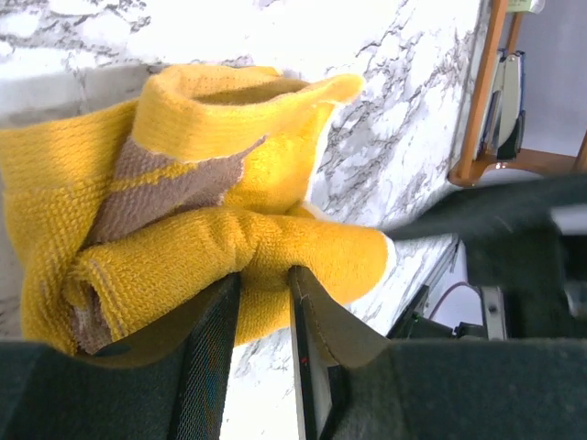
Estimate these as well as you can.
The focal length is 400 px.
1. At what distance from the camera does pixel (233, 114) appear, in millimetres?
approx. 106 millimetres
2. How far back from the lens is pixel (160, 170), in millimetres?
approx. 104 millimetres
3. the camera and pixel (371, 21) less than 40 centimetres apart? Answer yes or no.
yes
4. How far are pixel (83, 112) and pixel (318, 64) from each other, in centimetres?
approx. 12.9 centimetres
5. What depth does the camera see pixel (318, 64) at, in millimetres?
approx. 203 millimetres
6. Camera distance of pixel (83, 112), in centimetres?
approx. 10.7 centimetres
